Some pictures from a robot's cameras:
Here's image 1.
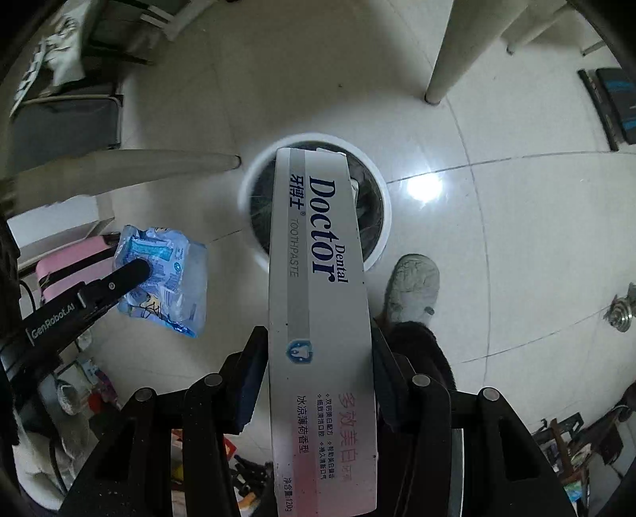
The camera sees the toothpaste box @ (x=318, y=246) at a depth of 0.116 metres.
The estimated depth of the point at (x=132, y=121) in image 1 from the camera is 0.664 metres.
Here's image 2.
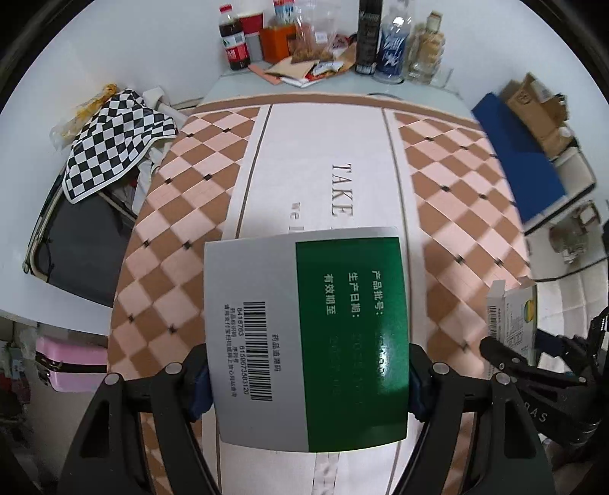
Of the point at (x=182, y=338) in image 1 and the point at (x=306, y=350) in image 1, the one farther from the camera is the point at (x=182, y=338) in image 1.
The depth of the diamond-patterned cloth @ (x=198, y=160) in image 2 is 0.372 metres.
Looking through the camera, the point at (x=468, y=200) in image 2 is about 0.315 metres away.
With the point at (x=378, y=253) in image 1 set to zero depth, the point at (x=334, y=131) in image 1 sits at 0.200 metres.
